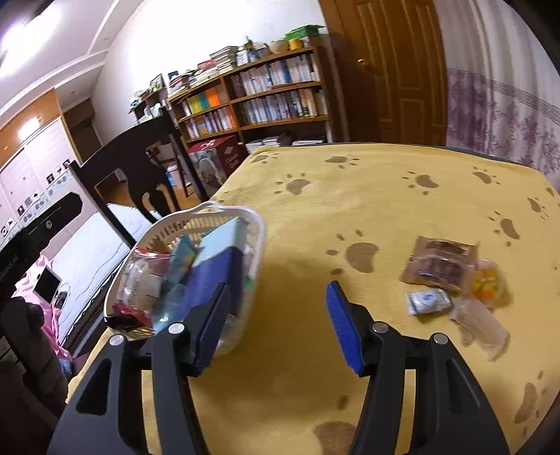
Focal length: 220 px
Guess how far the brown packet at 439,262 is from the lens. 169 millimetres
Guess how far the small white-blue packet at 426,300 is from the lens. 153 millimetres
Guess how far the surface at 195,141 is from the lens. 2090 millimetres
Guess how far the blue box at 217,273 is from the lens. 151 millimetres
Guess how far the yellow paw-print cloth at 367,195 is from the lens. 298 millimetres
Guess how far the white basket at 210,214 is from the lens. 239 millimetres
